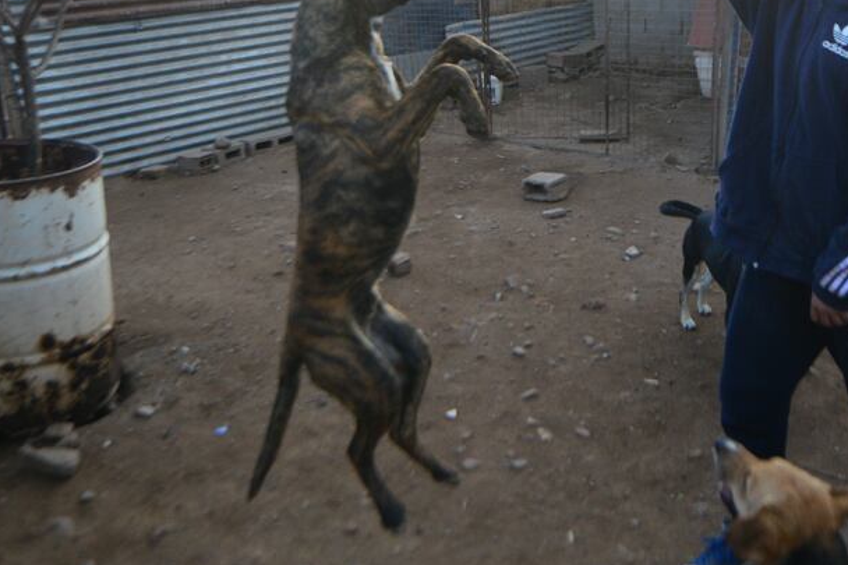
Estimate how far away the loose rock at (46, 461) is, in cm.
364.5
